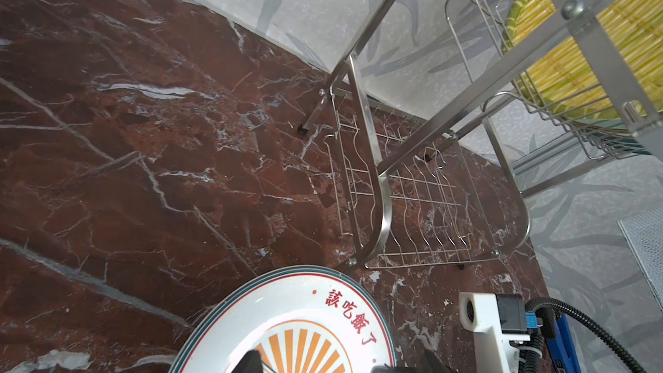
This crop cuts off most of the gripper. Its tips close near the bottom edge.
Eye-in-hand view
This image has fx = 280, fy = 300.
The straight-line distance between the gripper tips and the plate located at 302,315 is 13.4 cm.
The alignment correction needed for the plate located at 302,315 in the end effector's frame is 3.1 cm to the left and 8.3 cm down.
